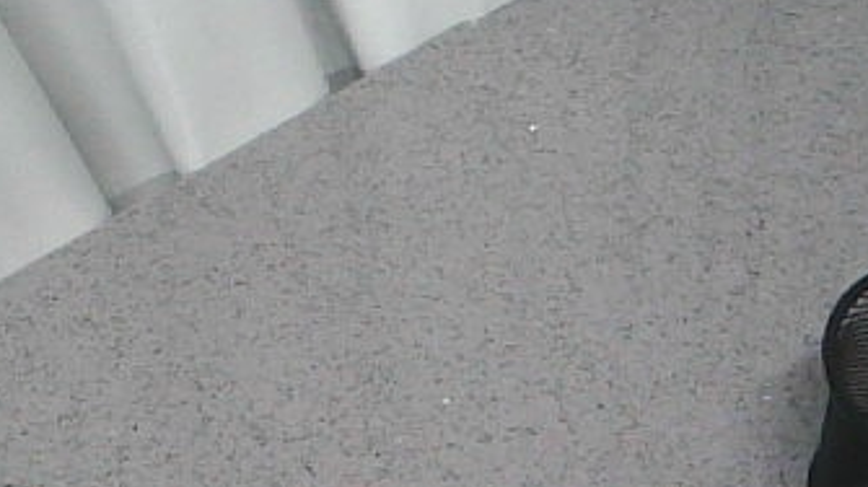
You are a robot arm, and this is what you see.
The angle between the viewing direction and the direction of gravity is 41 degrees.
